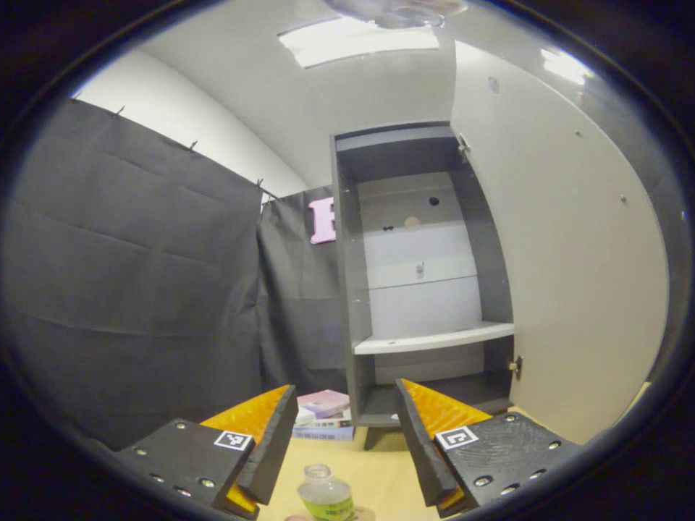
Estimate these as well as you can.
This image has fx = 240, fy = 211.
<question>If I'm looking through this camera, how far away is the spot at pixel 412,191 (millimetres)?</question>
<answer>about 836 millimetres</answer>
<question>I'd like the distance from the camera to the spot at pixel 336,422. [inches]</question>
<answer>about 20.5 inches</answer>
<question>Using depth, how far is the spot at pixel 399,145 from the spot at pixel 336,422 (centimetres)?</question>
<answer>about 95.5 centimetres</answer>
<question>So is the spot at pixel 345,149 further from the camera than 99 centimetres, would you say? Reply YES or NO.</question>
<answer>NO</answer>
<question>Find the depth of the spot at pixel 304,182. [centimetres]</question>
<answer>about 314.9 centimetres</answer>
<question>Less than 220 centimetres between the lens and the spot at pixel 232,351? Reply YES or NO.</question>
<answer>YES</answer>
